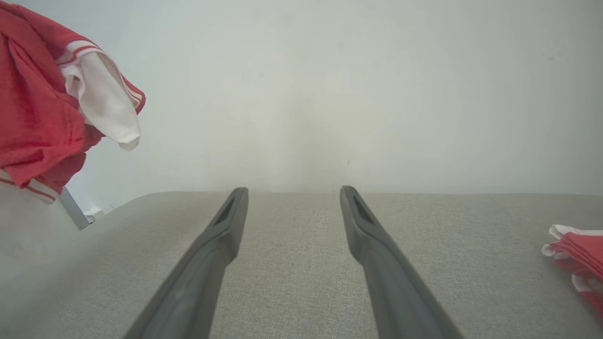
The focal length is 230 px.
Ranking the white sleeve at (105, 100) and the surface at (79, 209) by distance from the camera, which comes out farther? The surface at (79, 209).
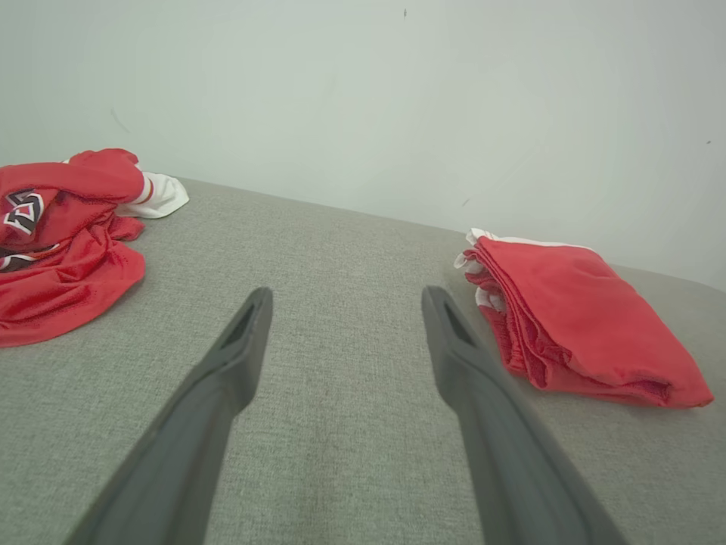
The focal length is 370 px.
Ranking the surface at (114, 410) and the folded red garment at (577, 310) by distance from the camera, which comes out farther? The folded red garment at (577, 310).
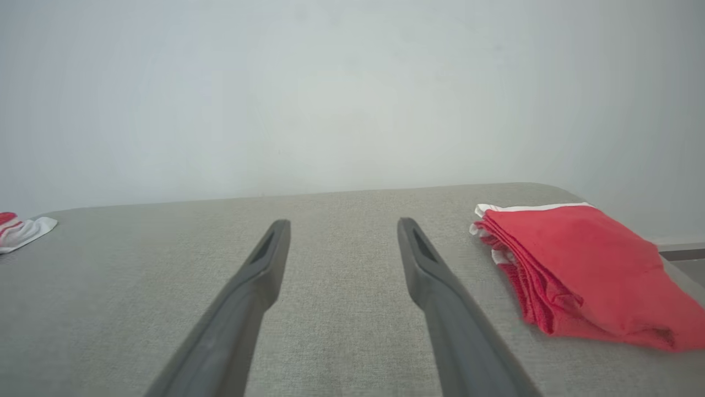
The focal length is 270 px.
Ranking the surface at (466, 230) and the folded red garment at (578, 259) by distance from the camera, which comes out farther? The surface at (466, 230).
